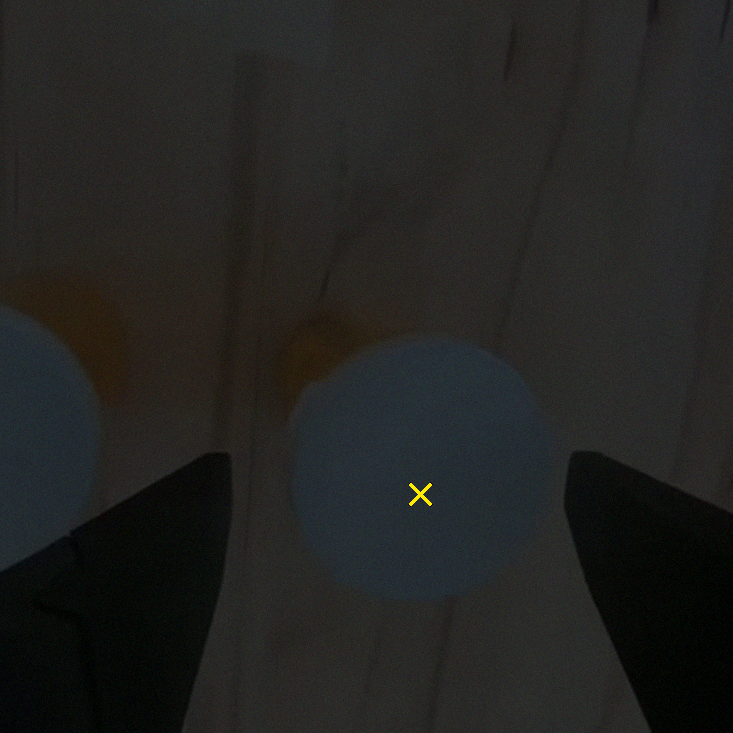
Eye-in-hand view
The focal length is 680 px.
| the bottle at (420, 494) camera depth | 4in |
